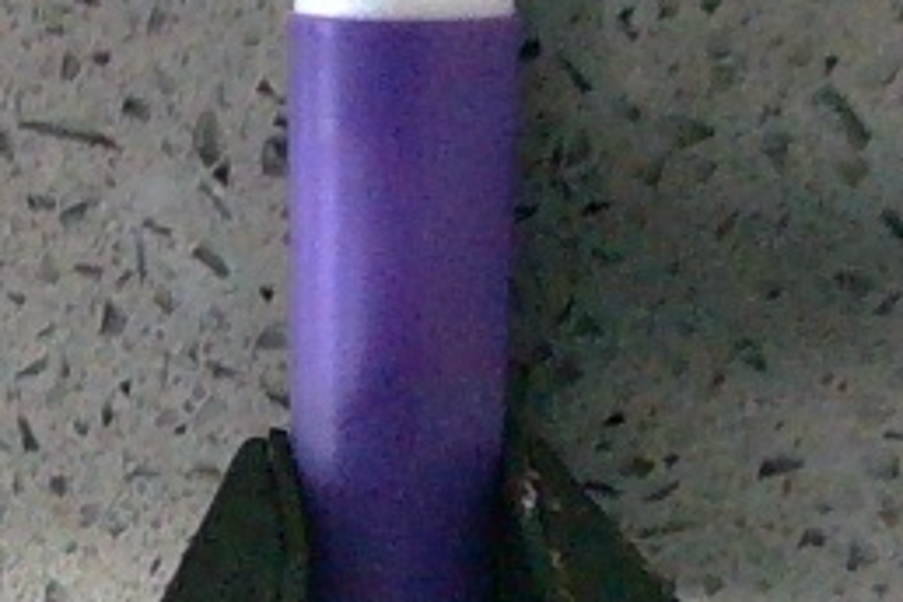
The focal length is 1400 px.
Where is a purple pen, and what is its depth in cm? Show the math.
Location: (407, 47)
Opposite edges: (300, 466), (496, 471)
Apparent size = sqrt((496 - 300)^2 + (471 - 466)^2) = 196 px
Physical size ≈ 1.3 cm
Distance = focal length * physical size / apparent size = 1400 * 1.3 / 196 = 9.3 cm
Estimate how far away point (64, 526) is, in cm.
11.5
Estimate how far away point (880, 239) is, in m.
0.095
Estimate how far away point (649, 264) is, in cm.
9.9
